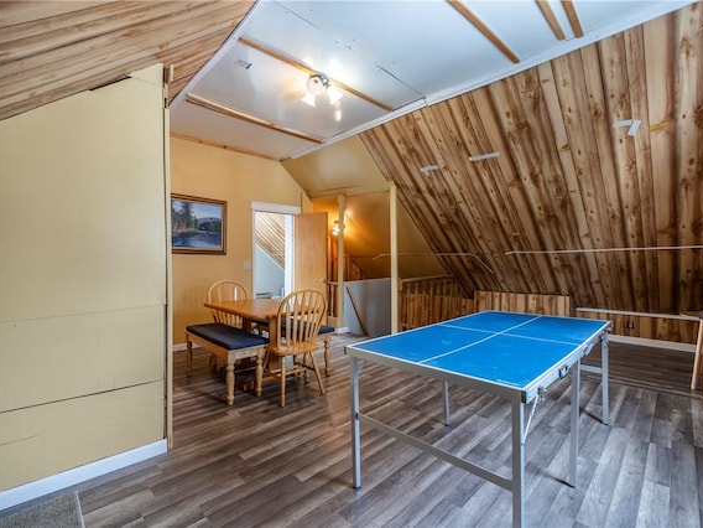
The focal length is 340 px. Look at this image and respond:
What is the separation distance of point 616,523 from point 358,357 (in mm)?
1451

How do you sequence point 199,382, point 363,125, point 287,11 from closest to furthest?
1. point 287,11
2. point 199,382
3. point 363,125

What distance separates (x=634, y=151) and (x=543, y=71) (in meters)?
1.13

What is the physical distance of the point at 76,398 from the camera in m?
1.97

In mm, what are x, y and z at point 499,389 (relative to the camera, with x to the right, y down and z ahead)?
(572, 485, 1328)

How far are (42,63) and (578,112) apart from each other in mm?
3619

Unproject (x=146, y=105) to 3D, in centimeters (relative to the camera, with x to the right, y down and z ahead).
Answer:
(-131, -101, 222)

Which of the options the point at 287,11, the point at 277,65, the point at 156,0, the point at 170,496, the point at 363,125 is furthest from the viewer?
the point at 363,125

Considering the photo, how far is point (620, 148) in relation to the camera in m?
3.08

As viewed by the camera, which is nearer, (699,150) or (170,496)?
(170,496)

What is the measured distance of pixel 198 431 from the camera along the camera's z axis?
254 centimetres

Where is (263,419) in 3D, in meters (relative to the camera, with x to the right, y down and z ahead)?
(-0.70, 1.23, 2.73)

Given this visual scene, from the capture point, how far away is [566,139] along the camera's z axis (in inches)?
126

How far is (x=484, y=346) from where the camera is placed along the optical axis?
6.29 ft

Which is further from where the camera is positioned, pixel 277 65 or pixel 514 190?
pixel 514 190

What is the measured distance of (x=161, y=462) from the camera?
7.08 ft

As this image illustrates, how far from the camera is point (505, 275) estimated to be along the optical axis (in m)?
5.45

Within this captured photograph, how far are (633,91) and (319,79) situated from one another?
2497 millimetres

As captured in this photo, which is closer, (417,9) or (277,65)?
(417,9)

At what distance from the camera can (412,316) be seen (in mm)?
5762

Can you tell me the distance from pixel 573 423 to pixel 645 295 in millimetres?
3830

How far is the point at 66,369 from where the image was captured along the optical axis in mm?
1935

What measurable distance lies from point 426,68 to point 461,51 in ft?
1.11
